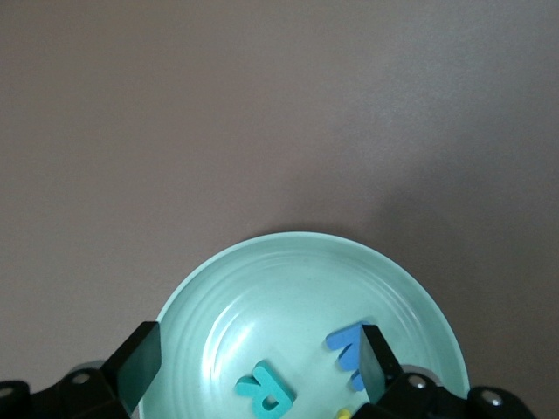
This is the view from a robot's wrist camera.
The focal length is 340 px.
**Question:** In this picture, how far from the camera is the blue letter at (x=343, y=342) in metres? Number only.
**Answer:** 0.220

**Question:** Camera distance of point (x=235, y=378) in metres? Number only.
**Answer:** 0.231

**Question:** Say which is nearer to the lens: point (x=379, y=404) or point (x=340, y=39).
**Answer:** point (x=379, y=404)

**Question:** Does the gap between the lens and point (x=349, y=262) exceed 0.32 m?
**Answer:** No

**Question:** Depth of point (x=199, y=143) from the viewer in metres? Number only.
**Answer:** 0.251

